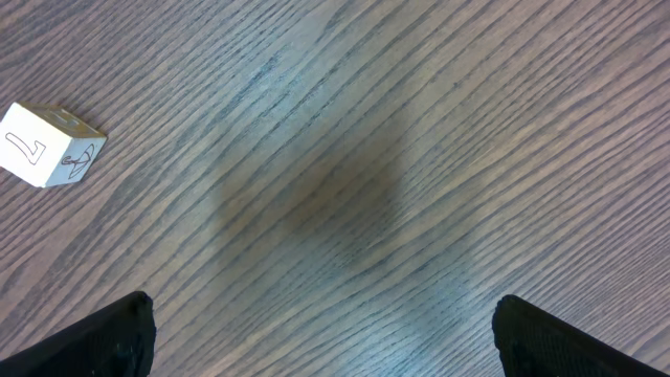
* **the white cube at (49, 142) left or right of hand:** left
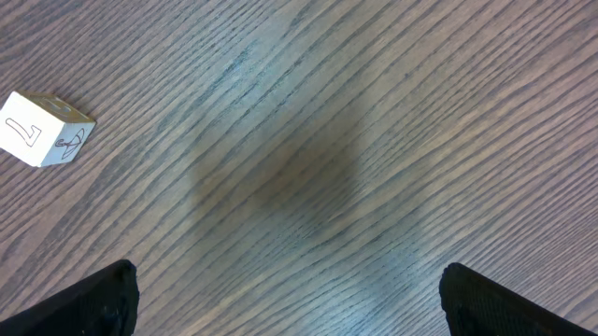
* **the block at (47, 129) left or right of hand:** left
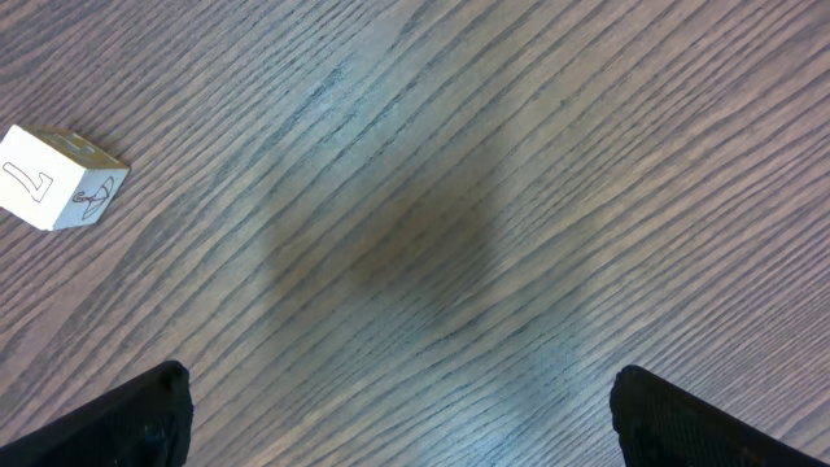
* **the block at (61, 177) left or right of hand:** left
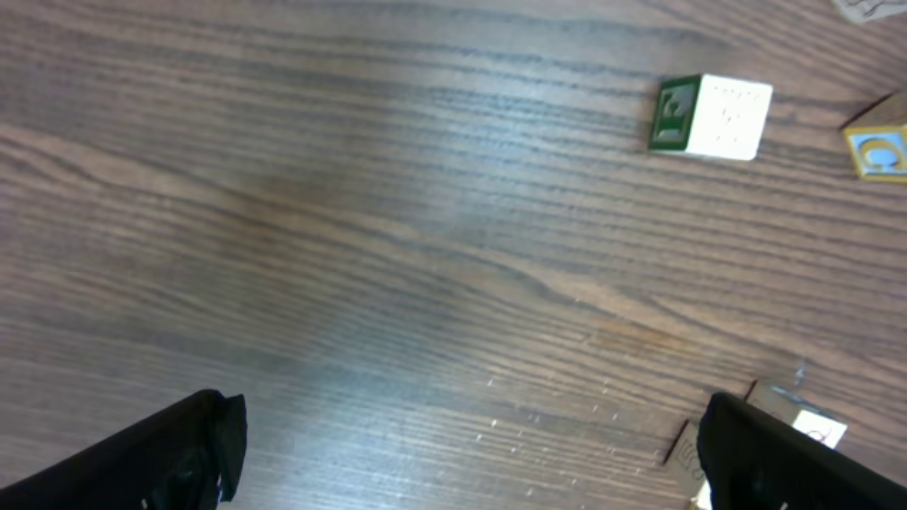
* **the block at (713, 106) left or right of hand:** right
